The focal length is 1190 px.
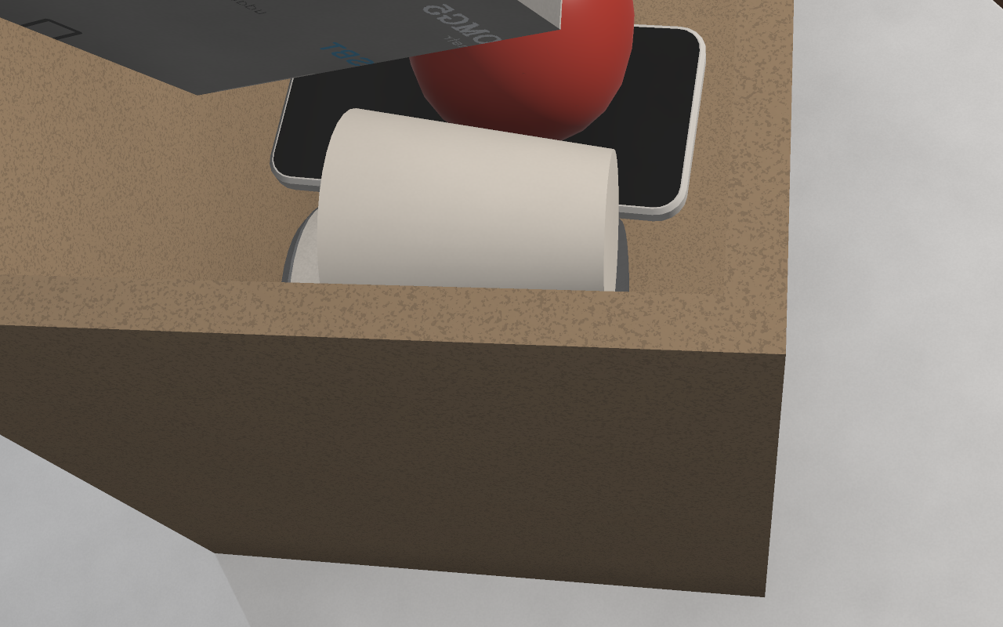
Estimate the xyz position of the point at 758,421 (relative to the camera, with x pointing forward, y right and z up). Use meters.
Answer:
(0.235, 0.051, -0.021)

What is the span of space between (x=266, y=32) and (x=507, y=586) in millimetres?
218

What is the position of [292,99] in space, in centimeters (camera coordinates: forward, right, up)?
(42.0, -7.4, 7.6)

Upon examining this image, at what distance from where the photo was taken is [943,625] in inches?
15.17

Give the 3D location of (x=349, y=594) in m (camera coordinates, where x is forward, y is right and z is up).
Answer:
(0.426, -0.055, -0.101)

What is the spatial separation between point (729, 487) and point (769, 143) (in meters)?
0.10

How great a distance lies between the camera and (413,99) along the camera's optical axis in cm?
41.1

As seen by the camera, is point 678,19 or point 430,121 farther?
point 678,19

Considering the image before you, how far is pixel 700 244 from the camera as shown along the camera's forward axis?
1.486 ft

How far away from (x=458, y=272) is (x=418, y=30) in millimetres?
70

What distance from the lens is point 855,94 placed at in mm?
470

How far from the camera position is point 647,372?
0.713 feet

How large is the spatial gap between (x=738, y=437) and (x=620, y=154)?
0.16m

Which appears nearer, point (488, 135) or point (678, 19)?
point (488, 135)

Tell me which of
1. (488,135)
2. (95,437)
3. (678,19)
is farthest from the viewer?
(678,19)

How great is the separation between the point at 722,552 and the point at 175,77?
0.668 ft

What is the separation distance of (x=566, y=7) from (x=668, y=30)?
79mm

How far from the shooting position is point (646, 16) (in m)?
0.50

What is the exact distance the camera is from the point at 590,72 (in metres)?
0.34

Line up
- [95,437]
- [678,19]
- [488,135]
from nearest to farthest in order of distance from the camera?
[95,437]
[488,135]
[678,19]

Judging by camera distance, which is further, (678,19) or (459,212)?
(678,19)

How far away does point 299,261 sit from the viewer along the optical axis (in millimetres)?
395

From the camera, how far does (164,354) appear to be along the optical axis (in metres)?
0.24
